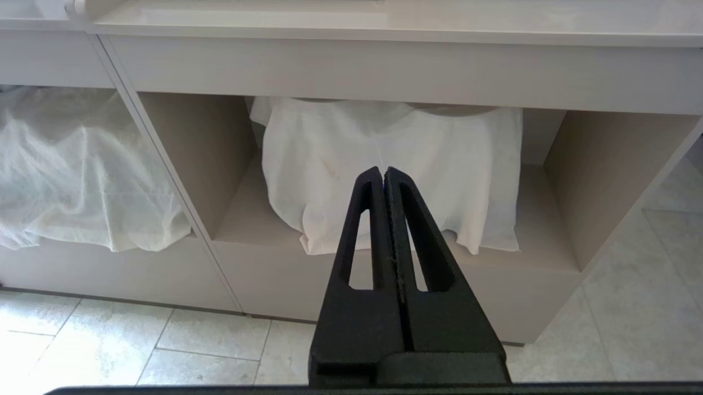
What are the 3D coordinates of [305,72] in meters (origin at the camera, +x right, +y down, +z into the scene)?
(-0.065, -0.176, 0.512)

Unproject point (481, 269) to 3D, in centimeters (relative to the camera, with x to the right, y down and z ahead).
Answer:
(29.1, 16.2, 82.1)

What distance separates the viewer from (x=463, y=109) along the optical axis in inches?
25.89

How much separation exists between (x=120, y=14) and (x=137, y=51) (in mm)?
51

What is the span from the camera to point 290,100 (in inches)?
26.48

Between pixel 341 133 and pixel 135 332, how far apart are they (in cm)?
96.1

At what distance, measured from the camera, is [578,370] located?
1.047 meters

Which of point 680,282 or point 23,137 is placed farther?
point 680,282

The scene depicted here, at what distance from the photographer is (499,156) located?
714 mm

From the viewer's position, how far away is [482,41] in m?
0.447

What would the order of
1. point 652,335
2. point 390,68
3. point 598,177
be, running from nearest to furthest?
1. point 390,68
2. point 598,177
3. point 652,335

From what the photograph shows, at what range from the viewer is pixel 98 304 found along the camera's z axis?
3.925 ft

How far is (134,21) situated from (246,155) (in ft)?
1.768

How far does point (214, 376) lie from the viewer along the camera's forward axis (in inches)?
41.24

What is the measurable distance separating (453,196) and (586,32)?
39.1 cm

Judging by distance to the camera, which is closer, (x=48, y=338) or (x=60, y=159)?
(x=60, y=159)

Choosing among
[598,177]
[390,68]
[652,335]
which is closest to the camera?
[390,68]

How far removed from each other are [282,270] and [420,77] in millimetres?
611

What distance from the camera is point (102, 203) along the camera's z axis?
0.863 m

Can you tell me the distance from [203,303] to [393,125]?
836mm

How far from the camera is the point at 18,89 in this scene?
0.930 m

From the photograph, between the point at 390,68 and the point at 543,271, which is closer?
the point at 390,68

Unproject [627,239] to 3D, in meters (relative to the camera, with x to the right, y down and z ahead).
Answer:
(0.977, 0.148, 1.278)
